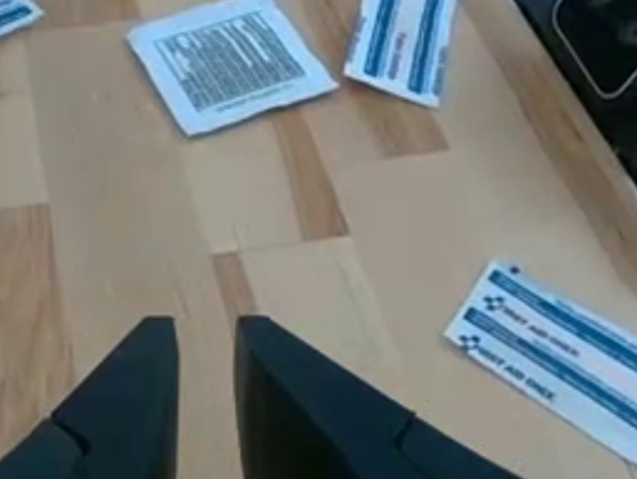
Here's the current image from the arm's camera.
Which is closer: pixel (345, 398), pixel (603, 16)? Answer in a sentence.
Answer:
It looks like pixel (345, 398) is nearer.
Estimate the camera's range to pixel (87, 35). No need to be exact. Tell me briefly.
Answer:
Around 27 cm.
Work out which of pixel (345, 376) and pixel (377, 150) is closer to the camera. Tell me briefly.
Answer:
Should be pixel (345, 376).
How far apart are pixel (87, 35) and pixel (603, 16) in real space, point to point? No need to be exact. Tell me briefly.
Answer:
17 cm or so.
